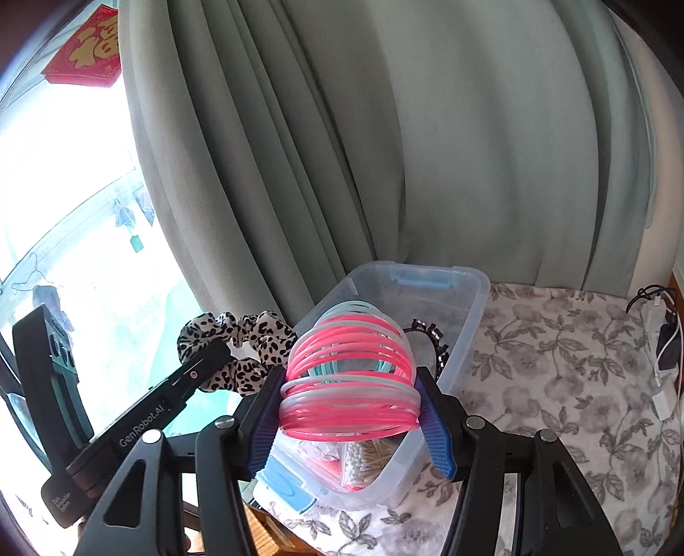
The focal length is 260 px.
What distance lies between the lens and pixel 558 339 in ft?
1.072

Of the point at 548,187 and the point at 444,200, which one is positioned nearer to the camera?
the point at 548,187

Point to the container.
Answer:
(470, 308)

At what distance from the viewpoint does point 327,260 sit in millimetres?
500

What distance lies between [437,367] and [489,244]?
11.70 inches

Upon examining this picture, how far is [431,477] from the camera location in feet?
0.833

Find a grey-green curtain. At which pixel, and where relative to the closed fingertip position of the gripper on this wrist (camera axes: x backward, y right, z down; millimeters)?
(385, 149), offset (-281, 68, -307)

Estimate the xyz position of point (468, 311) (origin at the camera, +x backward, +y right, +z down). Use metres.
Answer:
(-0.328, 0.164, 0.013)

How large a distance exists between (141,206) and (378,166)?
3.454 feet

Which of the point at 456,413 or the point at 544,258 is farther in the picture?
the point at 544,258

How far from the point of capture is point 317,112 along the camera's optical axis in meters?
0.384

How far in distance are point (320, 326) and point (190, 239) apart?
254 millimetres

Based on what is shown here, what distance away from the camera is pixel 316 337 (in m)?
0.107

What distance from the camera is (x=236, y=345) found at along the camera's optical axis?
0.604ft

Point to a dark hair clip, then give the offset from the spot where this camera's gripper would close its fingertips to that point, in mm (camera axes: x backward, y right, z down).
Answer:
(432, 338), offset (-156, 96, 5)

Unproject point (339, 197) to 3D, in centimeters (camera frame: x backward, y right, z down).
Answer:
(-48.6, -1.4, -20.2)

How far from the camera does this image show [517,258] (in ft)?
1.380

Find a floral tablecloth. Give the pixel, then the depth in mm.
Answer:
[556,363], 298 mm

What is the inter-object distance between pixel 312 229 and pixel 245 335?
310 mm

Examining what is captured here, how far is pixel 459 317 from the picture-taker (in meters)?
0.345

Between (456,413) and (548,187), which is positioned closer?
(456,413)
